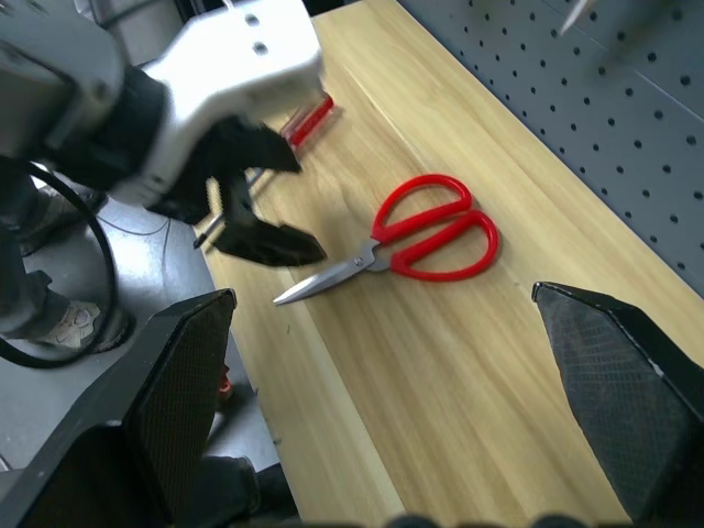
[request] From the camera's viewpoint, is point (x=161, y=351) closer in than point (x=147, y=240)?
[reply] yep
[request] Checking: how far is point (x=323, y=252) from my camera right now?
[reply] roughly 31.5 centimeters
[request] Between point (x=263, y=73) and point (x=303, y=314), how far is it?
[reply] roughly 16.8 centimeters
[request] Nearer to camera: point (x=303, y=314), or point (x=263, y=73)?
[reply] point (x=263, y=73)
[request] Can you tell how far point (x=144, y=361) is from the camera?
[reply] roughly 6.8 centimeters
[request] depth from camera for point (x=94, y=98)
[reply] roughly 16.7 centimeters
[request] Point (x=147, y=240) and point (x=161, y=351): distance?
[reply] roughly 122.4 centimeters
[request] How far apart, point to point, are point (x=94, y=98) and point (x=323, y=252)?
[reply] roughly 17.8 centimeters
